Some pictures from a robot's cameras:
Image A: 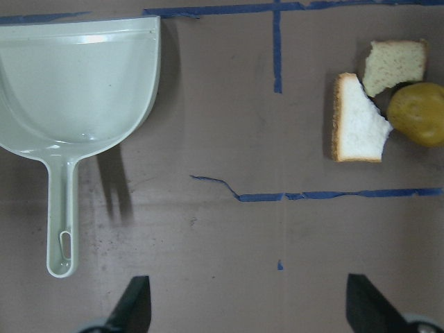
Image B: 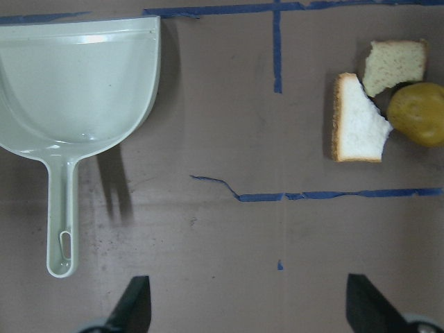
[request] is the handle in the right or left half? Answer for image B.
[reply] Left.
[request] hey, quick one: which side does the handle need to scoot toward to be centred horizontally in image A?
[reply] Right.
